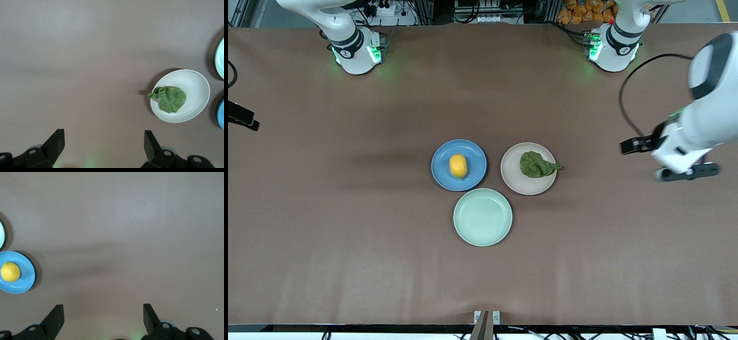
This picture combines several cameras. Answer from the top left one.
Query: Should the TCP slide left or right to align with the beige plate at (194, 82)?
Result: Right
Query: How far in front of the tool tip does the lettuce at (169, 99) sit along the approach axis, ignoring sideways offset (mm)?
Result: 303 millimeters
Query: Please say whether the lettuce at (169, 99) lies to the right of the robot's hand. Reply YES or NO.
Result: YES
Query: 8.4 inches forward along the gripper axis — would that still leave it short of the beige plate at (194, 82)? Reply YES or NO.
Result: YES
